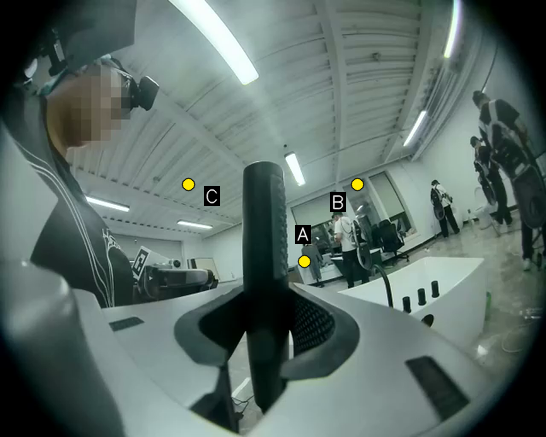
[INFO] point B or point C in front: point C
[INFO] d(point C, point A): 3.22 m
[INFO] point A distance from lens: 3.25 m
